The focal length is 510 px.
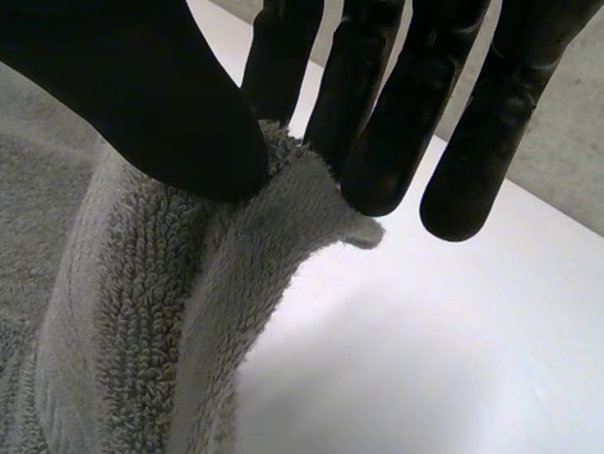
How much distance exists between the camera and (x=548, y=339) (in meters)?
0.395

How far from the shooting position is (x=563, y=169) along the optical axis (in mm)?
612

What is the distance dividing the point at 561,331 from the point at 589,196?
0.875 feet

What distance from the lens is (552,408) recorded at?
1.097 feet

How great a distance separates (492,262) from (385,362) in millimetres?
192

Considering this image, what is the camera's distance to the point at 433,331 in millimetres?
361

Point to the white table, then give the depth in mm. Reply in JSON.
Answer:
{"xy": [471, 411], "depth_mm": 314}

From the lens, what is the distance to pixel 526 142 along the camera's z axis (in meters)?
0.630

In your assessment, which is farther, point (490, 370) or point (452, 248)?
point (452, 248)

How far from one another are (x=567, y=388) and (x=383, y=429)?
157 mm

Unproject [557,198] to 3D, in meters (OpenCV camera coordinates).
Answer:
(0.318, -0.035, 0.624)

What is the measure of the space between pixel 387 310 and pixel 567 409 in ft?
0.446

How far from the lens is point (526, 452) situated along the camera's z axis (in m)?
0.299

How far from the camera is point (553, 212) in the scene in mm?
610

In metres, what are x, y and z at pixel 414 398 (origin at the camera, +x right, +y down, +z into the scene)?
(0.069, 0.105, 0.309)

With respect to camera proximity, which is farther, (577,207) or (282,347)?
(577,207)

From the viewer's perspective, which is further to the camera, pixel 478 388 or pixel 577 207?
pixel 577 207

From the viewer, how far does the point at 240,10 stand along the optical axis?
2.803 feet
